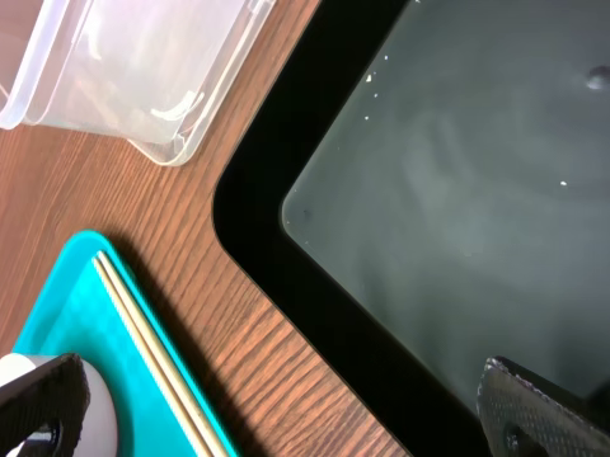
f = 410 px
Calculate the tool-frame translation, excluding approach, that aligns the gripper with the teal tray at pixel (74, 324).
Left: 0.168 m; down: 0.138 m
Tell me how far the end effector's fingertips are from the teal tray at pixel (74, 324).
Approximately 0.293 m
